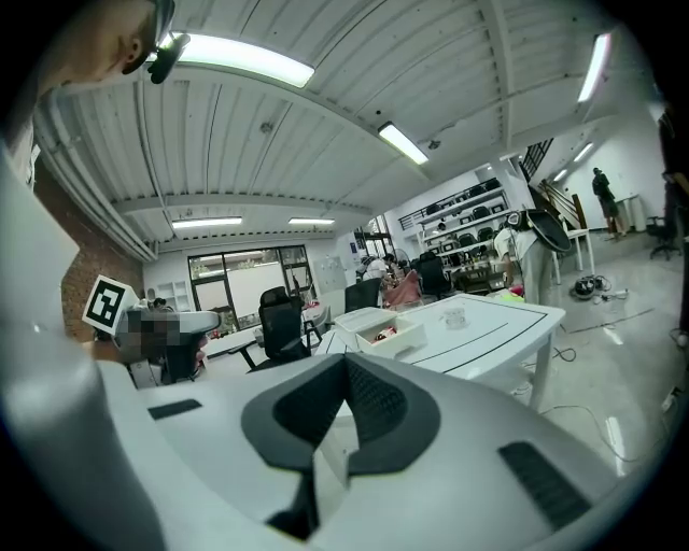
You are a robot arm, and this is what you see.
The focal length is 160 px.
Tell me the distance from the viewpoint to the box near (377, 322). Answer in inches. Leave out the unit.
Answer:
21.4
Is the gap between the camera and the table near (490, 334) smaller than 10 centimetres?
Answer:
no
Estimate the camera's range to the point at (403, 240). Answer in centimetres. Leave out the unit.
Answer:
520.3
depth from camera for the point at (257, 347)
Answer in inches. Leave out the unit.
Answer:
139.4
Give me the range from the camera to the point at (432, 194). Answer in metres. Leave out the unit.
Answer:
4.694
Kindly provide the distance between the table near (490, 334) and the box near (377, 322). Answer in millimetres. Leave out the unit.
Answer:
355
